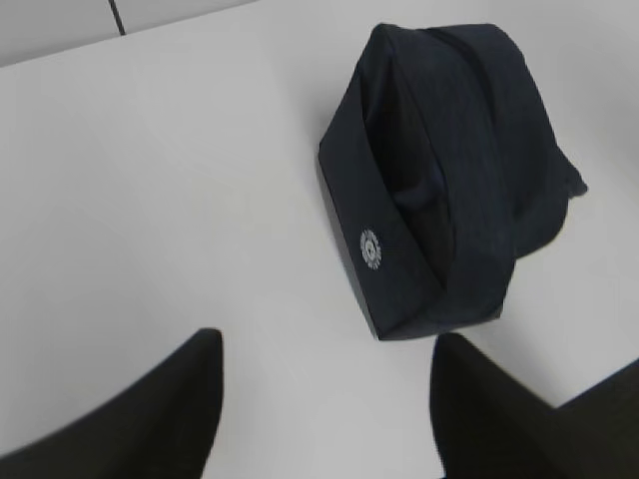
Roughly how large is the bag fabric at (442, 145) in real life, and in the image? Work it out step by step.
Physical span ≈ 22.0 cm
Edges: (404, 28), (498, 314)
Span in pixels = √((498 - 404)² + (314 - 28)²) = 301 px
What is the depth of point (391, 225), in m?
0.39
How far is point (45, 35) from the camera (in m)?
0.57
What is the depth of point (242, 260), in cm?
47.6
